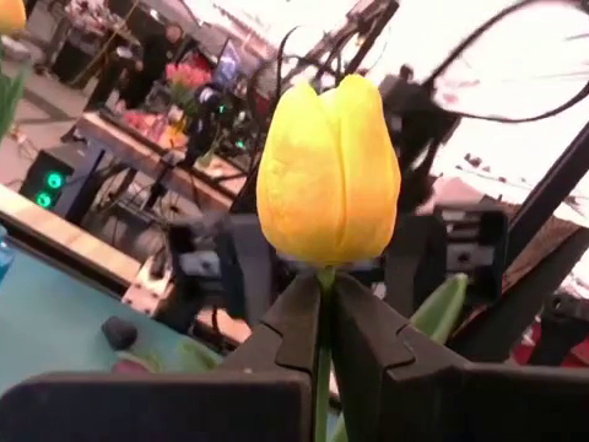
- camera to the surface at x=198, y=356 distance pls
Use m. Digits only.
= 0.56
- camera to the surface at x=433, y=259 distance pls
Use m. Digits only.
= 0.20
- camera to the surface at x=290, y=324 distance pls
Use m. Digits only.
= 0.07
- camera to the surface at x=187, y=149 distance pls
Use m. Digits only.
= 1.78
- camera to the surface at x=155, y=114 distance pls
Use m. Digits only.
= 2.11
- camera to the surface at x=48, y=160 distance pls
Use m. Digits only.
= 1.95
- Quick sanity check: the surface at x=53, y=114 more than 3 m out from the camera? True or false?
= True
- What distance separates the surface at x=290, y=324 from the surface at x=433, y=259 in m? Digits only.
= 0.14
